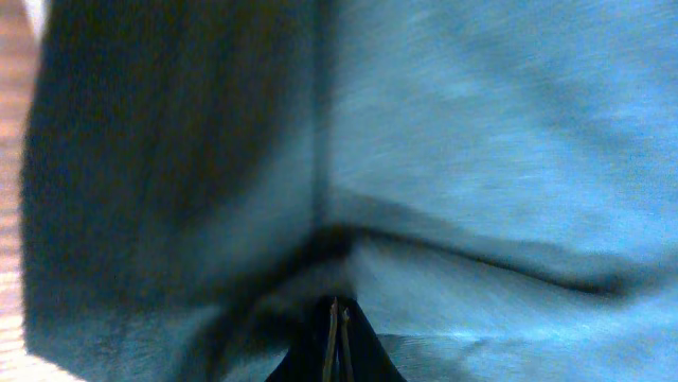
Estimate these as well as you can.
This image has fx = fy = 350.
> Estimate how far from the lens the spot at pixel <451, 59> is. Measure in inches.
Estimated at 3.6 in.
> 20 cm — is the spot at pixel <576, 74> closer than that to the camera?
Yes
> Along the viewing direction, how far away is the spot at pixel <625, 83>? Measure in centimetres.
It's 9.9 cm away.
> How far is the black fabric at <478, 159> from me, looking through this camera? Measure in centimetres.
About 10.5 cm from the camera.
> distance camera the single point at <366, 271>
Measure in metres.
Estimated at 0.110 m.
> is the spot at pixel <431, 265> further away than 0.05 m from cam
Yes
